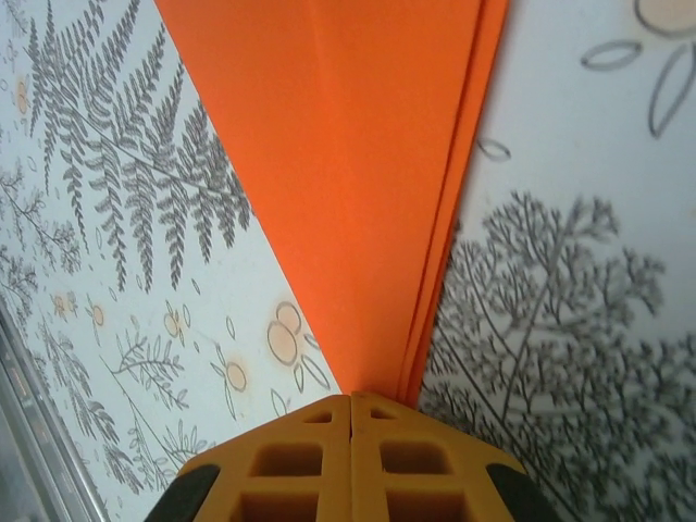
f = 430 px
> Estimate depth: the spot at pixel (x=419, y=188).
About 7.6 centimeters
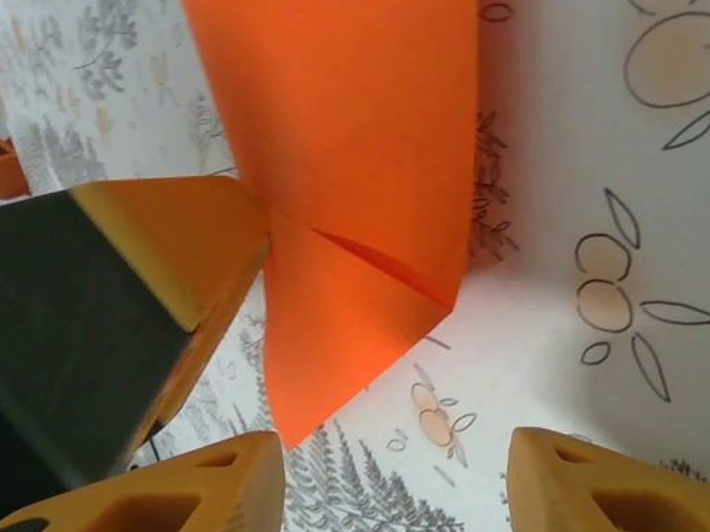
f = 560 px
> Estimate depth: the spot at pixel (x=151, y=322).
About 10.8 centimeters
